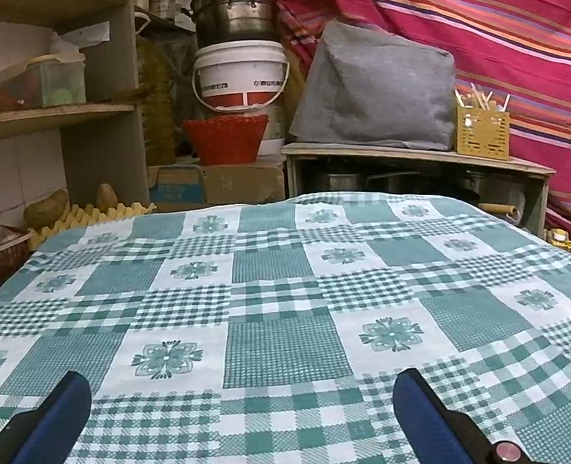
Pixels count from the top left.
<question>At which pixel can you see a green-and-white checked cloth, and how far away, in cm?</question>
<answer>(275, 344), 24.6 centimetres</answer>
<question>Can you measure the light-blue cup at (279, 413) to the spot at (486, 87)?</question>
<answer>not found</answer>
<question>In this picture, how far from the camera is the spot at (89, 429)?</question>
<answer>15.8 centimetres</answer>
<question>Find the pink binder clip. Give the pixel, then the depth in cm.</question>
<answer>not in the image</answer>
